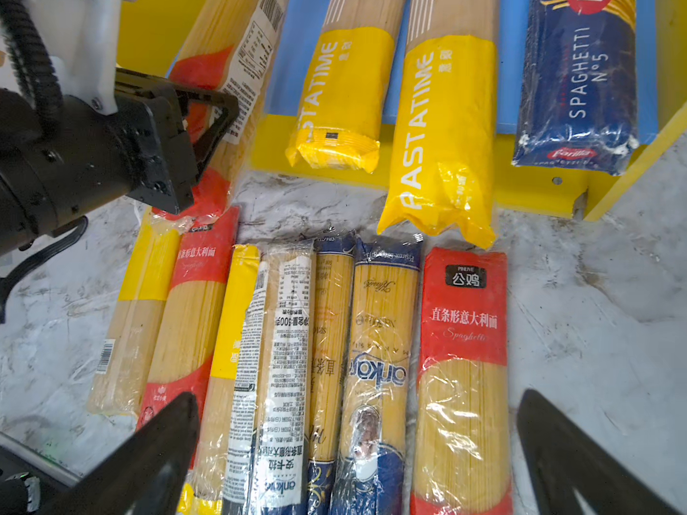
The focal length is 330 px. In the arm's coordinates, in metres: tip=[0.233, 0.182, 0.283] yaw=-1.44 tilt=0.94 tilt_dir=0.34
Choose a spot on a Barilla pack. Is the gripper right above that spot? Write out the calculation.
Barilla pack: at (576, 125)
Where the gripper would land: (427, 394)
Error right in the picture ≈ 0.117 m
Error up in the picture ≈ 0.140 m
Picture right, in the arm's axes = (cos(yaw), sin(yaw)) = (cos(-1.44), sin(-1.44)) = (0.130, -0.991)
Picture up, in the arm's axes = (-sin(yaw), cos(yaw)) = (0.991, 0.130)
Move = error right × picture right + error up × picture up = 0.117 × (0.130, -0.991) + 0.140 × (0.991, 0.130) = (0.154, -0.098) m
New position = tip + move = (0.233, 0.182) + (0.154, -0.098) = (0.387, 0.084) m
Length of the move = √(0.154² + (-0.098)²) = 0.183 m
Lined up (within 0.02 m)? 0.183 ≥ 0.02, so no
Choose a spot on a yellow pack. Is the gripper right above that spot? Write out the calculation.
Yellow pack: at (441, 179)
Where the gripper would land: (427, 394)
Error right in the picture ≈ 0.034 m
Error up in the picture ≈ 0.124 m
Picture right, in the arm's axes = (cos(yaw), sin(yaw)) = (cos(-1.44), sin(-1.44)) = (0.130, -0.991)
Picture up, in the arm's axes = (-sin(yaw), cos(yaw)) = (0.991, 0.130)
Move = error right × picture right + error up × picture up = 0.034 × (0.130, -0.991) + 0.124 × (0.991, 0.130) = (0.127, -0.018) m
New position = tip + move = (0.233, 0.182) + (0.127, -0.018) = (0.360, 0.164) m
Length of the move = √(0.127² + (-0.018)²) = 0.128 m
Lined up (within 0.02 m)? 0.128 ≥ 0.02, so no
